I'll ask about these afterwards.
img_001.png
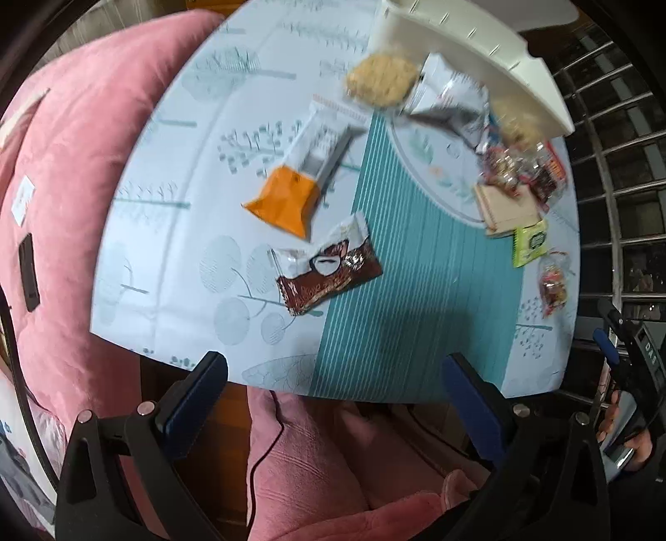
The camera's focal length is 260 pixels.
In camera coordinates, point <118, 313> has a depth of 6.7 inches.
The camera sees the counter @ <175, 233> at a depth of 7.1 inches.
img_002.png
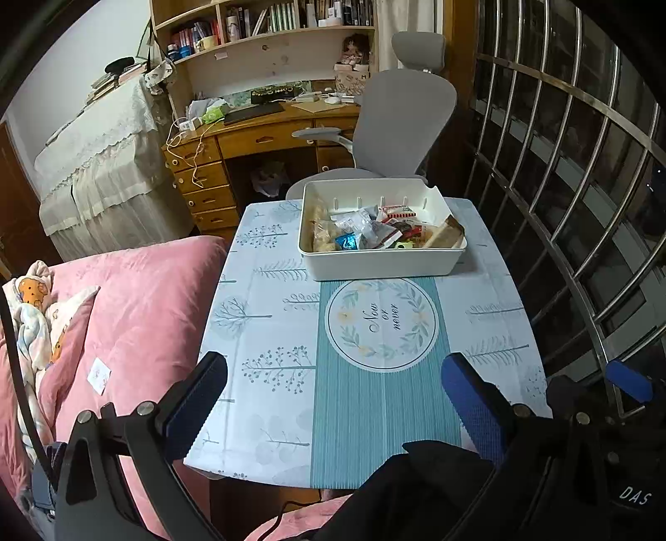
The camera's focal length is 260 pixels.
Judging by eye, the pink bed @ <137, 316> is 24.5 inches from the camera.
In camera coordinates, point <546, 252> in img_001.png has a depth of 10.2 inches.
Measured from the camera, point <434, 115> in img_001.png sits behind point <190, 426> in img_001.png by 5.7 inches.
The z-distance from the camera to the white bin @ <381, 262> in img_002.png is 18.0 inches.
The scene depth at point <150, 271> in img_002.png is 28.7 inches.
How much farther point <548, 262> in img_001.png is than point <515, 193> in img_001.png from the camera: 1.6 inches.
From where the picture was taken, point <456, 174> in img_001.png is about 9.1 inches away.
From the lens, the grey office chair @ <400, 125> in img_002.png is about 31.1 inches away.
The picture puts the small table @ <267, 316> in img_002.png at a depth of 18.5 inches.
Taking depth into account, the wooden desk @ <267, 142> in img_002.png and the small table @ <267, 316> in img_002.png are 38.7 inches apart.
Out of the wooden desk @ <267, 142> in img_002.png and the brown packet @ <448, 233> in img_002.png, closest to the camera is the brown packet.
